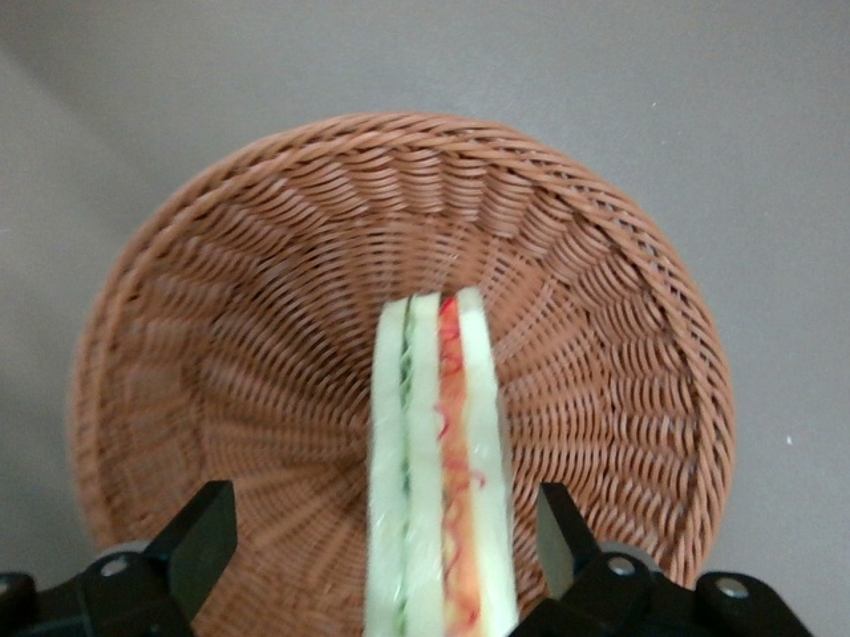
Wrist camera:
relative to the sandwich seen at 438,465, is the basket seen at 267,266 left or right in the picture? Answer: left
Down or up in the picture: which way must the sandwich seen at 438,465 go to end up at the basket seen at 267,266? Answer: up
